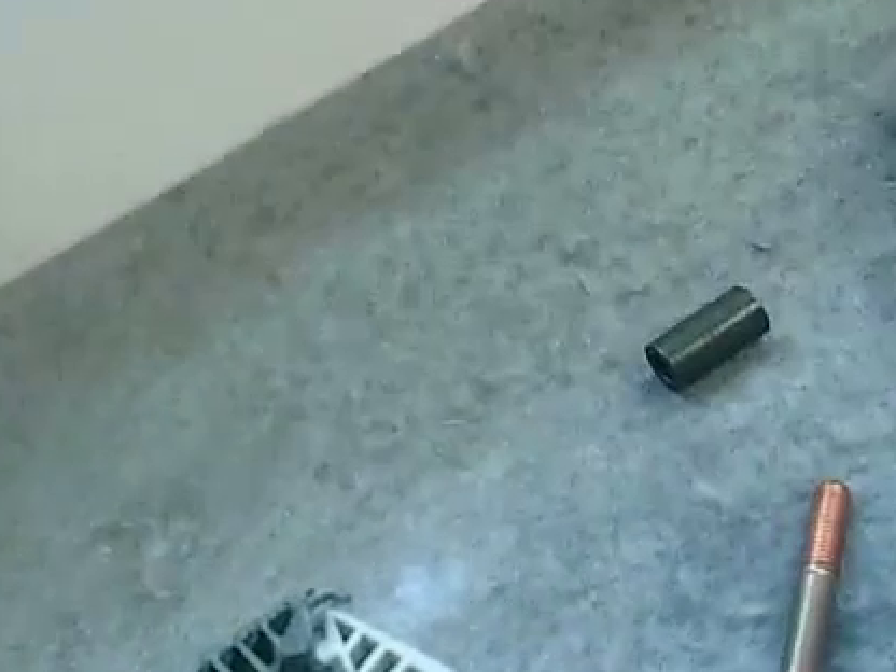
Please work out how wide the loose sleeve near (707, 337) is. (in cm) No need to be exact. 2 centimetres
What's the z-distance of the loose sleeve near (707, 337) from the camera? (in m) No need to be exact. 0.30 metres
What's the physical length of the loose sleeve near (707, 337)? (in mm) 37 millimetres
